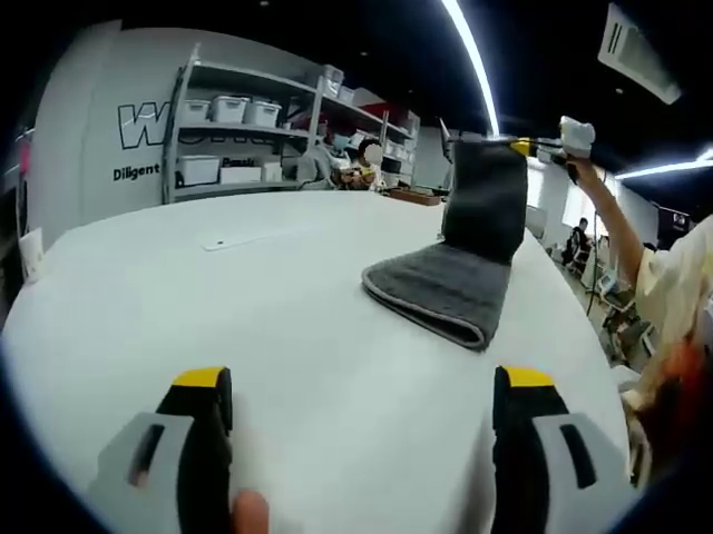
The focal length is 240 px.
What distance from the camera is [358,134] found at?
299.4 centimetres

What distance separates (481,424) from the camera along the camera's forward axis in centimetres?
11.2

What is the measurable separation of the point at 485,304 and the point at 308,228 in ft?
1.222

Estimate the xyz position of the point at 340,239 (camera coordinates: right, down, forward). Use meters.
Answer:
(-0.039, -0.052, 0.435)

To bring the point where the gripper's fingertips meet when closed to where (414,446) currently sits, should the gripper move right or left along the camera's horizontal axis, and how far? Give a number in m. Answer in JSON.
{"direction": "right", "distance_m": 0.032}

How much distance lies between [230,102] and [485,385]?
2.256 meters

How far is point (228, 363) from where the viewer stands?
0.136m

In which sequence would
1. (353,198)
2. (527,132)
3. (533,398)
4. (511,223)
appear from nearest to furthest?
(533,398) < (511,223) < (353,198) < (527,132)

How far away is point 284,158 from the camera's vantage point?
8.766ft

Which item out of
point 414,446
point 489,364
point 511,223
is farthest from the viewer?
point 511,223

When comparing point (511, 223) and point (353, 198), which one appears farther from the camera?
point (353, 198)

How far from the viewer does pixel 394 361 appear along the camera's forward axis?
0.548ft

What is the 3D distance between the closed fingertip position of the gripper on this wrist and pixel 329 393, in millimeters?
34

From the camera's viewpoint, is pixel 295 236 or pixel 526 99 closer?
pixel 295 236

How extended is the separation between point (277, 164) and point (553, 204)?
227.92 inches

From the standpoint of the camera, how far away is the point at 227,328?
167mm

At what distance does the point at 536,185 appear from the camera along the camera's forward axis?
4233 millimetres

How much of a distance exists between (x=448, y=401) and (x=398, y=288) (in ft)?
0.458

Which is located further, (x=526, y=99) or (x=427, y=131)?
(x=427, y=131)

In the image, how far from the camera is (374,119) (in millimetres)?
3103

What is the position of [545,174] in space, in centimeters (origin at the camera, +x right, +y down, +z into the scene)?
(442.1, -224.4, 402.8)

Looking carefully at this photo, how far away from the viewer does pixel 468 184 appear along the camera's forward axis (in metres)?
0.454

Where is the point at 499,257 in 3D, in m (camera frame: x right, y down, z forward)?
(0.300, -0.021, 0.448)

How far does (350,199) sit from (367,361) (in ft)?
3.202

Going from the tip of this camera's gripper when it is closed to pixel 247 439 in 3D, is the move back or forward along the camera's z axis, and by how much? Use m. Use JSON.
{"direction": "back", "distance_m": 0.036}

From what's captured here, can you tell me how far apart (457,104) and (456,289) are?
16.869 feet

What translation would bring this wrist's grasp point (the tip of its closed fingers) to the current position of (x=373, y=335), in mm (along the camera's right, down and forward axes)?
(13, 7, 69)
